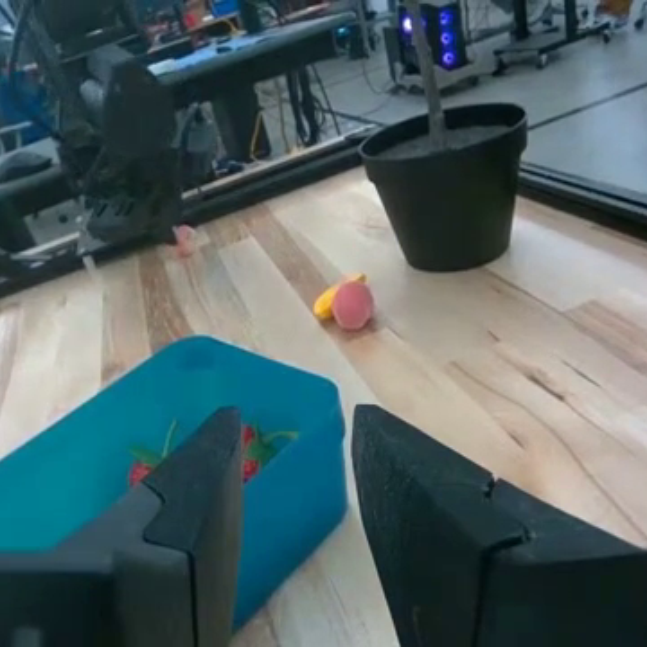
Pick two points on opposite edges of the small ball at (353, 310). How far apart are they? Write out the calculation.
True size ~ 3.4 cm
Opposite edges: (353, 283), (353, 329)
Size in the image = 329 - 283 = 46 px
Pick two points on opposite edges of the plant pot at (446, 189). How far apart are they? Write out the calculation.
True size ~ 9.5 cm
Opposite edges: (383, 205), (516, 176)
Size in the image = sqrt((516 - 383)**2 + (205 - 176)**2) = 136 px
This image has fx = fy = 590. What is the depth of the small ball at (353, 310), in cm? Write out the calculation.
Distance = focal length * true size / size in the image = 590 * 3.4 / 46 = 43.6 cm
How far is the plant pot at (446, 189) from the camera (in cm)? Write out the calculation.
Distance = focal length * true size / size in the image = 590 * 9.5 / 136 = 41.2 cm
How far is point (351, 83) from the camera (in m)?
4.845
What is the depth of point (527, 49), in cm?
395.0
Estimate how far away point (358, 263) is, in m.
0.515
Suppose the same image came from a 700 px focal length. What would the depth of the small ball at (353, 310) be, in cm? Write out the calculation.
Distance = focal length * true size / size in the image = 700 * 3.4 / 46 = 51.7 cm
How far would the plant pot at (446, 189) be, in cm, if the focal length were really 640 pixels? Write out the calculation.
Distance = focal length * true size / size in the image = 640 * 9.5 / 136 = 44.7 cm
